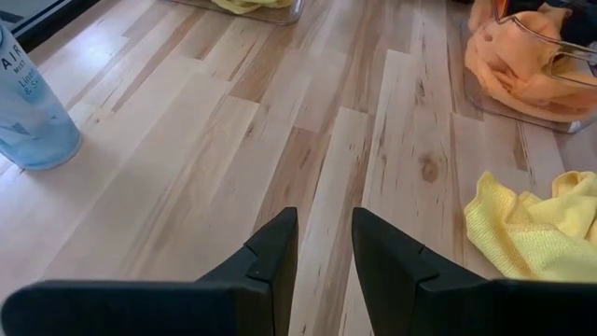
The gripper-frame vertical offset from the gripper line to the yellow towel at (534, 233) comes out to 68 mm down.
Measured along the approach axis, the fingertips are short of the yellow towel at (534, 233) by 102 mm.
Measured sideways from the fingers, the position of the yellow towel at (534, 233) is 167 mm to the right.
